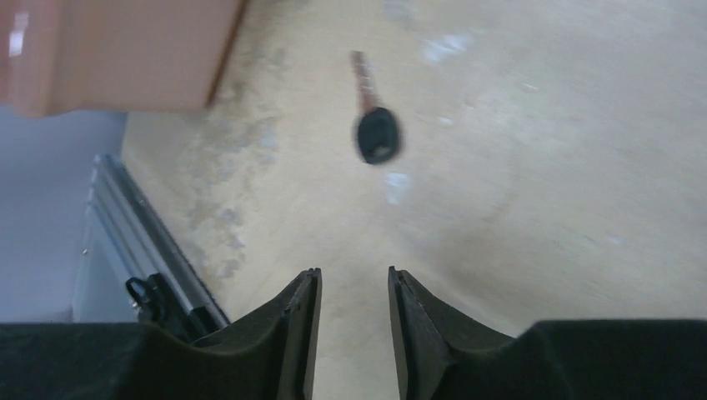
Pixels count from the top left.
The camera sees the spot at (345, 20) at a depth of 0.205 metres.
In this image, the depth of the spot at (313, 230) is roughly 0.230 metres.
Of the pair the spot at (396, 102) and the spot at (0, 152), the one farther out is the spot at (0, 152).
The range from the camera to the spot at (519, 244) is 0.154 metres.
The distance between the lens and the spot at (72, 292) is 0.541 metres.
